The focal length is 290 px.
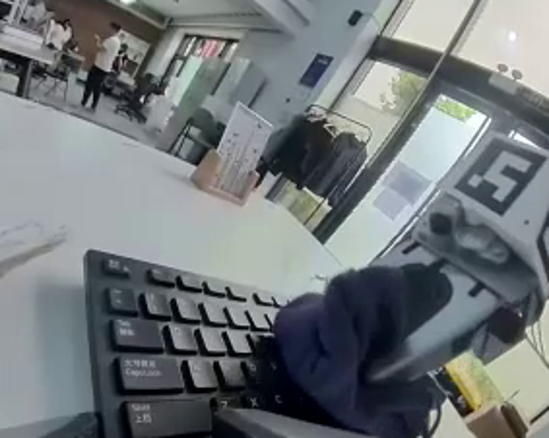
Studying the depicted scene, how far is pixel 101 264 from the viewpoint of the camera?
0.128 m

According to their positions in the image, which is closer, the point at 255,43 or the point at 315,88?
the point at 315,88

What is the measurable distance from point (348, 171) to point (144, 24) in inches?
212.88

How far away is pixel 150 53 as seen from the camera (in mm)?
5560

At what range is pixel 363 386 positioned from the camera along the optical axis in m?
0.158

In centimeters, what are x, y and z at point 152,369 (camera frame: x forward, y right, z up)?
(9.1, -4.1, -5.5)

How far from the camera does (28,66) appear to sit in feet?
2.813

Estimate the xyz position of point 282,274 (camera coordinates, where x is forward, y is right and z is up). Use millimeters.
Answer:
(367, 11, -67)

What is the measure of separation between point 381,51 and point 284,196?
216.9cm

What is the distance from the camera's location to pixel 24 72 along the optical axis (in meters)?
0.865

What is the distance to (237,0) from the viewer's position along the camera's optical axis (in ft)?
14.012

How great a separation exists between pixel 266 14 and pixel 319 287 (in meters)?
4.428

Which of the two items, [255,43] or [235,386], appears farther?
[255,43]

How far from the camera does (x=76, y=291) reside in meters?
0.127

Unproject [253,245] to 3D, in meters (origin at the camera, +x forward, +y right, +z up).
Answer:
(0.384, -0.026, -0.033)

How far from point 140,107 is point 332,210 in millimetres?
4179

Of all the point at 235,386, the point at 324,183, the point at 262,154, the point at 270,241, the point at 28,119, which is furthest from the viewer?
the point at 262,154

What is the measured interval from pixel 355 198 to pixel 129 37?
5521 mm

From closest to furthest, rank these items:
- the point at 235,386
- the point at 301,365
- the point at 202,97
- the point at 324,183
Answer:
the point at 235,386 → the point at 301,365 → the point at 324,183 → the point at 202,97

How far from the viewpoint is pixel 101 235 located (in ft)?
0.604

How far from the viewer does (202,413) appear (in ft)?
0.307

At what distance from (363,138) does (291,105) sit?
1169mm

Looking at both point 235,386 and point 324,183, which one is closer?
point 235,386
